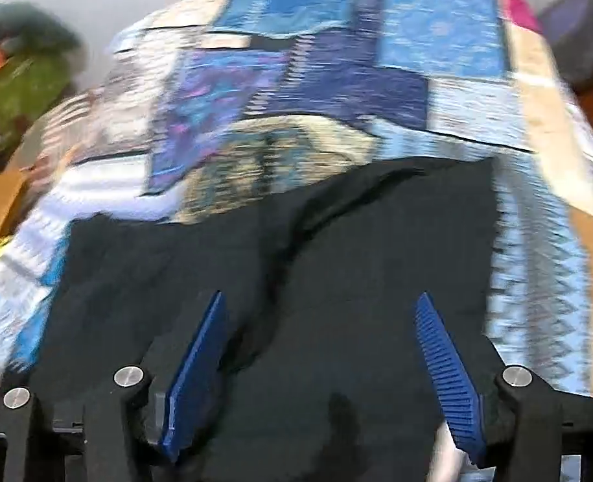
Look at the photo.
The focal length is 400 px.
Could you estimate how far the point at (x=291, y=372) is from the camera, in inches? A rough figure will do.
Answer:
10 inches
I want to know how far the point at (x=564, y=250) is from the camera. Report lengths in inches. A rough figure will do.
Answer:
9 inches
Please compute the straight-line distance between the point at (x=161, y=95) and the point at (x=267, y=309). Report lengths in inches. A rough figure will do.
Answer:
17 inches
